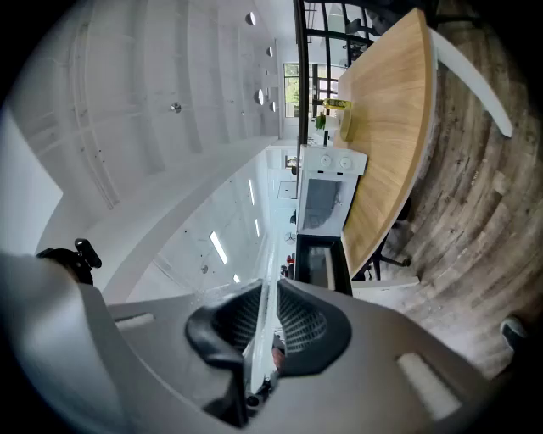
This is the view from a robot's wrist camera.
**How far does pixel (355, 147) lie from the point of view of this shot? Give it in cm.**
50.5 centimeters.

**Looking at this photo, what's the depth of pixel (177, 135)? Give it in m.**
1.766 meters.

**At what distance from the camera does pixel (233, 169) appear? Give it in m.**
2.451 meters.

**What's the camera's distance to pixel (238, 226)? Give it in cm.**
485.7 centimeters.

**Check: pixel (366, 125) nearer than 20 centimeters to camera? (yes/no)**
No.

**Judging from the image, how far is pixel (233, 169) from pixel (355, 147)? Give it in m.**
2.361 meters.

